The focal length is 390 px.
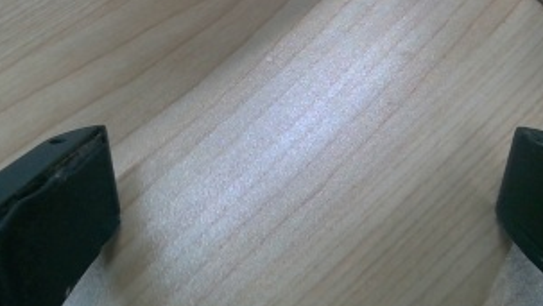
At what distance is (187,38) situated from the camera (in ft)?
0.384

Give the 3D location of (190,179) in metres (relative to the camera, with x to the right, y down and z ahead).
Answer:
(-0.021, 0.007, 0.101)

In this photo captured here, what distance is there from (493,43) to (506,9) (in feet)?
0.049

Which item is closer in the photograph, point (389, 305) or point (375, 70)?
point (389, 305)

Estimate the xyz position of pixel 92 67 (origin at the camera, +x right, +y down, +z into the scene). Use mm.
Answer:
(-52, -25, 114)

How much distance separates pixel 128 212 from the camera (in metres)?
0.098

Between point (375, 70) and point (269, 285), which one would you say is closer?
point (269, 285)

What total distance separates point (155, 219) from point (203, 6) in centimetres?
6.7

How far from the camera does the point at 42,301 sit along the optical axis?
65 millimetres

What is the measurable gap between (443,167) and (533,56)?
1.92 inches

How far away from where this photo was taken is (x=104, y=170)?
0.082 meters

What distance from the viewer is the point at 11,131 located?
10.7cm

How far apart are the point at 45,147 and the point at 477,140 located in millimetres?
104

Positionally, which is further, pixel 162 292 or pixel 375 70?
pixel 375 70

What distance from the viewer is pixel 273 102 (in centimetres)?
10.9

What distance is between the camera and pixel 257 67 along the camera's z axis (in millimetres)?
113

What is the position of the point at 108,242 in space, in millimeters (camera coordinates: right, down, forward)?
(-39, 22, 95)

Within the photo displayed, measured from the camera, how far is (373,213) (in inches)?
3.82

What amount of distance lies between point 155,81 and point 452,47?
8.9 cm

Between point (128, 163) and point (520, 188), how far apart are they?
0.303 ft

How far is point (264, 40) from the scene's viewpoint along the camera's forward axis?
0.117m
